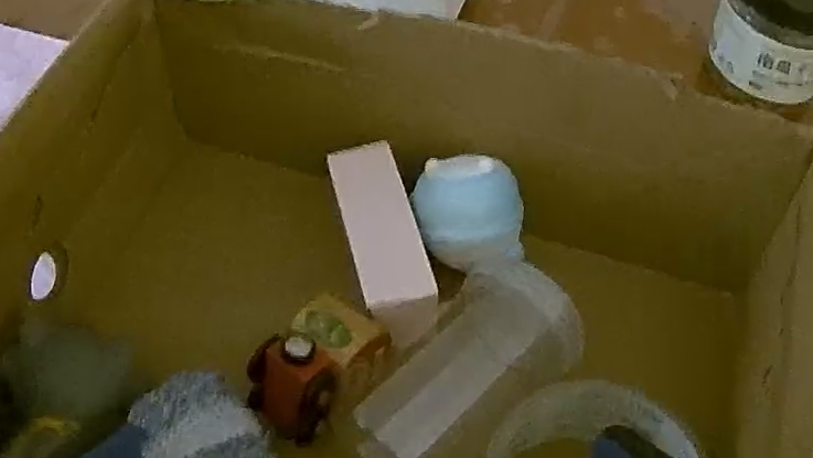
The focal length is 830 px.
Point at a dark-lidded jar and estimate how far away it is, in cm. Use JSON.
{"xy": [784, 7], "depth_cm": 36.8}
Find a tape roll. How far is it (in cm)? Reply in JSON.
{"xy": [576, 411], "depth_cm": 29.0}
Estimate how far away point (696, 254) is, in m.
0.34
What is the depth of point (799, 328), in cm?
24.3
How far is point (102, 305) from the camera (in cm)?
35.7
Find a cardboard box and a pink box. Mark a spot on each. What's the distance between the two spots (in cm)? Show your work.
Cardboard box: pixel (166, 157), depth ≈ 39.8 cm
Pink box: pixel (398, 286), depth ≈ 31.5 cm
Difference across the image ≈ 12.6 cm
Depth difference = 39.8 - 31.5 = 8.3 cm
Straight-line distance = sqrt(difference across the image^2 + depth difference^2) = sqrt(12.6^2 + 8.3^2) = 15.1 cm
